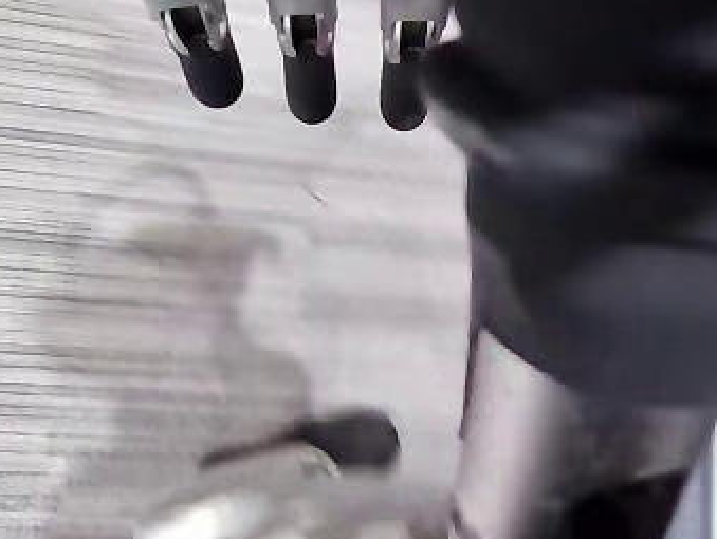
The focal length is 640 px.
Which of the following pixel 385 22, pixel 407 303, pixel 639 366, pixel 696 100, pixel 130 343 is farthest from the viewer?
pixel 407 303

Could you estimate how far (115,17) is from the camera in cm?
59.7

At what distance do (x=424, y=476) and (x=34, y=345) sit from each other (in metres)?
0.366

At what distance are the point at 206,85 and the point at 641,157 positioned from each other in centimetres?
11.8

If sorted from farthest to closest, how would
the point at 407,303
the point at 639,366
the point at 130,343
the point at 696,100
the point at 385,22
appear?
the point at 407,303 > the point at 130,343 > the point at 385,22 > the point at 639,366 > the point at 696,100

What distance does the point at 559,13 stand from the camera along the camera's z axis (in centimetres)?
6.4

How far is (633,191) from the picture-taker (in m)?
0.072

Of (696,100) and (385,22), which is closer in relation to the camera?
(696,100)

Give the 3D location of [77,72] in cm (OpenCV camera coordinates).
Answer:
(-25.2, -17.7, 58.6)

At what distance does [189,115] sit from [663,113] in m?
0.581

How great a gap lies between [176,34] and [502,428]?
0.347 ft

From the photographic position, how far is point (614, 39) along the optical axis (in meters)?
0.063

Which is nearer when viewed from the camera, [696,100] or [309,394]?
[696,100]

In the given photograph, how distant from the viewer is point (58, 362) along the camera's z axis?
561 mm

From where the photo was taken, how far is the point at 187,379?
578mm

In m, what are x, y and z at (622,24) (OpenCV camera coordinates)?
(0.026, -0.024, 0.061)

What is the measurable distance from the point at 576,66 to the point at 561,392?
0.167 feet

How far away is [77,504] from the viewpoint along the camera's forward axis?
1.814 ft

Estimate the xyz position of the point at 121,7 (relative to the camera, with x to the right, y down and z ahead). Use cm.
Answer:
(-21.8, -24.2, 59.9)

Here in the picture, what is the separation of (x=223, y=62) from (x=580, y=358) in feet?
0.352

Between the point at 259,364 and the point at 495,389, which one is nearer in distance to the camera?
the point at 495,389

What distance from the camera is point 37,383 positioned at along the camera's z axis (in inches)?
21.92

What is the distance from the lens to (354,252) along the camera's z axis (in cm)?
61.5
